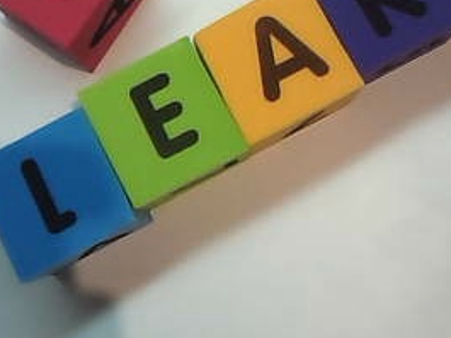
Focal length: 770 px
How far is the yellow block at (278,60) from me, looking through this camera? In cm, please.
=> 29.3 cm
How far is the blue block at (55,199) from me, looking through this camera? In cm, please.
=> 29.3 cm
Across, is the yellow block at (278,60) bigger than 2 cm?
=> yep
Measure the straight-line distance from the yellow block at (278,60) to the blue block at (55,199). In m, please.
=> 0.100 m
